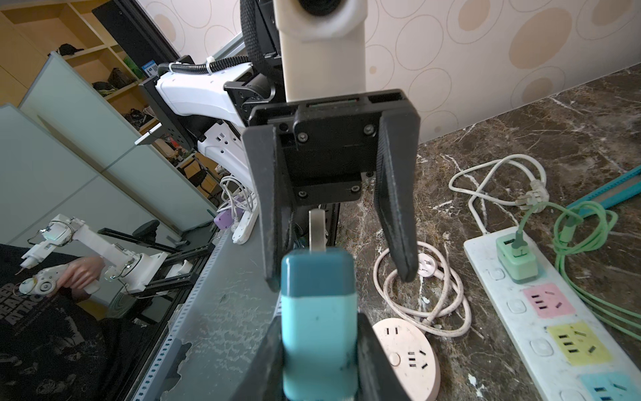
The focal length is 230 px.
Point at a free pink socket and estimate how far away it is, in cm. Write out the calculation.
Position in the image: (551, 304)
Opposite edges: (535, 310), (561, 292)
Size in pixels = sqrt((561 - 535)^2 + (310 - 292)^2) = 32 px
Real size: about 3.6 cm
Distance from the camera = focal length * real size / size in pixels = 230 * 3.6 / 32 = 25.9 cm
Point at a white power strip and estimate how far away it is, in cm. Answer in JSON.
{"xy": [579, 366], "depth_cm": 21.9}
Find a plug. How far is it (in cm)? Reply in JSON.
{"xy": [537, 195], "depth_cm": 34.3}
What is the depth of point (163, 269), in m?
0.920
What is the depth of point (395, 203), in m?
0.104
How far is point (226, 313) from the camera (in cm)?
55.9
